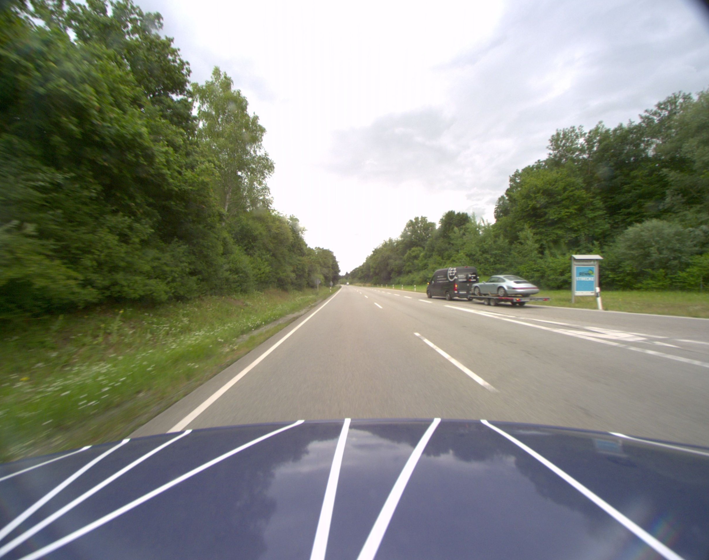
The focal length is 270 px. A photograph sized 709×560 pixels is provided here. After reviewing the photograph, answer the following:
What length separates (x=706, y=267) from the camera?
2156cm

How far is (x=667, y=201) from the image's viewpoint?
2793cm

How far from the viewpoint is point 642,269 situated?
23910 mm

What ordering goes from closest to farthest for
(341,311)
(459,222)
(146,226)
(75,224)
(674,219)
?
1. (75,224)
2. (146,226)
3. (341,311)
4. (674,219)
5. (459,222)

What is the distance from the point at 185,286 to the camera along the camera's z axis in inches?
445

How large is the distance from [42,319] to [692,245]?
147 feet

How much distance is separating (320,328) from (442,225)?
56853 mm

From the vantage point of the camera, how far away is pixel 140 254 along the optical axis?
31.4ft

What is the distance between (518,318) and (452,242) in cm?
4980

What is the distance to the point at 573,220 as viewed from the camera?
34911 mm

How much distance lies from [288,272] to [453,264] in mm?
31488

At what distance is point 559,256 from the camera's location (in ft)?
104

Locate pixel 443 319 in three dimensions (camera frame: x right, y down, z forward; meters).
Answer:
(3.75, 1.66, 11.24)

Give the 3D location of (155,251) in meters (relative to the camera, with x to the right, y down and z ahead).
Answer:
(-7.98, -1.12, 10.44)

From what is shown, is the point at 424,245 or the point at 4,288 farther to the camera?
the point at 424,245

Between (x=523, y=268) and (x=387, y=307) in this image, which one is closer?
(x=387, y=307)

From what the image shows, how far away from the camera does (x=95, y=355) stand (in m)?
6.05

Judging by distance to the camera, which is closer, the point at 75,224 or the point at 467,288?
the point at 75,224

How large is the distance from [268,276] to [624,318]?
70.9ft

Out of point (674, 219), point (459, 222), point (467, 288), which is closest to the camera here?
point (467, 288)

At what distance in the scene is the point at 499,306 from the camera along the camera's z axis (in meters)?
14.8

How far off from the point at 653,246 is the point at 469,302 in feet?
63.3

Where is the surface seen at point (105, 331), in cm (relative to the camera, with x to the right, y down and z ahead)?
(-677, 142, 701)
